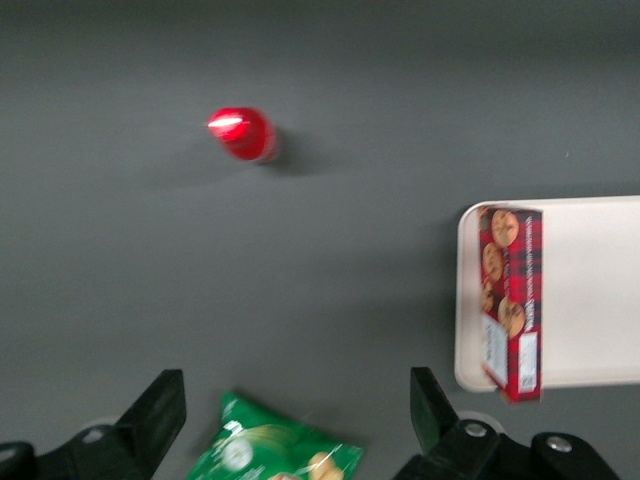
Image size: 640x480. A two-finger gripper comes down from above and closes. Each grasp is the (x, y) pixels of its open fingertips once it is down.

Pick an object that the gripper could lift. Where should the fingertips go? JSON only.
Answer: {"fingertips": [[226, 162], [261, 105]]}

